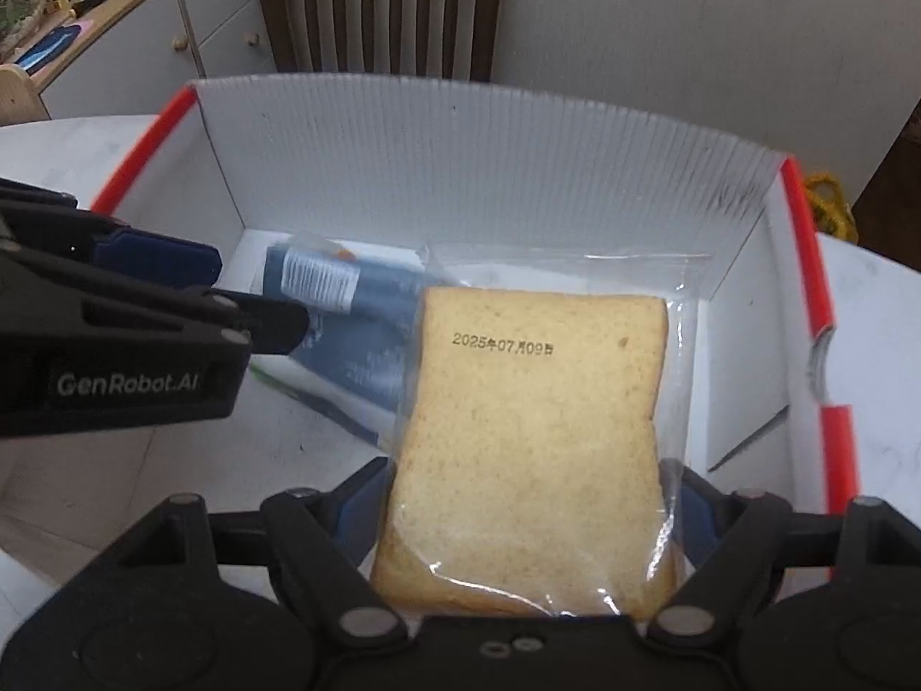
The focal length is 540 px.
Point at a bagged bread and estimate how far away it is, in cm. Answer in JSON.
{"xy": [533, 426], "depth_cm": 13.5}
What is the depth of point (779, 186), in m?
0.199
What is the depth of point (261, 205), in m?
0.266
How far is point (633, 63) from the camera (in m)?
0.906
